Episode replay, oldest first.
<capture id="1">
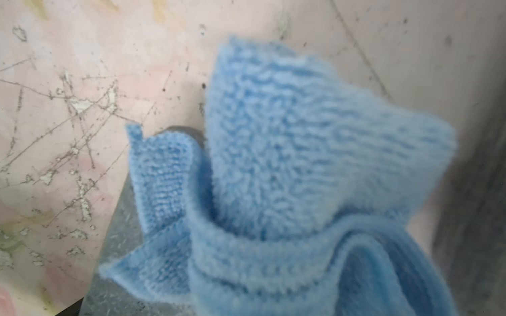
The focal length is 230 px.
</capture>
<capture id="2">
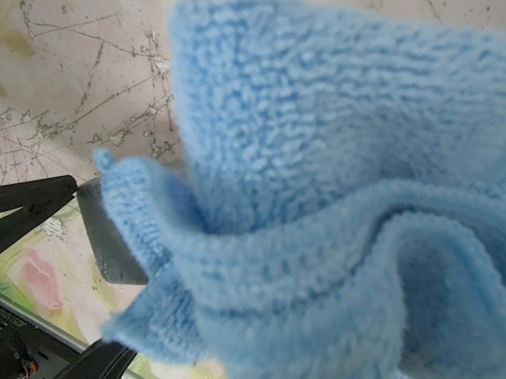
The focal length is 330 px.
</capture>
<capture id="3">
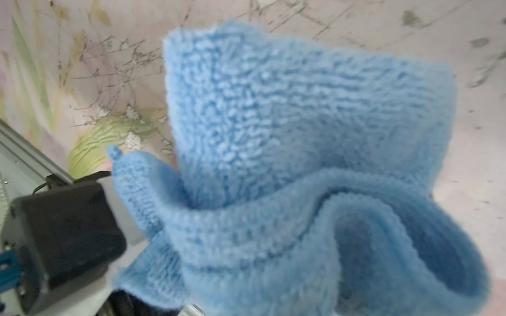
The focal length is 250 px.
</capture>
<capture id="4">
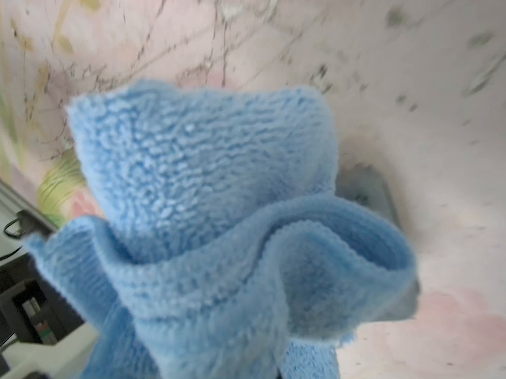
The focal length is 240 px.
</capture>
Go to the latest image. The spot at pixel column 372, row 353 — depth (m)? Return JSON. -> {"value_m": 0.180}
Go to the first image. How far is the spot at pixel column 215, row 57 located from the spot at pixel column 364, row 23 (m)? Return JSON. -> {"value_m": 0.065}
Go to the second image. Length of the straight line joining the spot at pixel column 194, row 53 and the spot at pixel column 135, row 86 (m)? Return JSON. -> {"value_m": 0.179}
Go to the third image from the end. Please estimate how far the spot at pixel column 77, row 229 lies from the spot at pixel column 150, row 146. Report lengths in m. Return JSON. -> {"value_m": 0.124}
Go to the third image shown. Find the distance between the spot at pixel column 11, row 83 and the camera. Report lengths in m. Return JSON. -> {"value_m": 0.380}
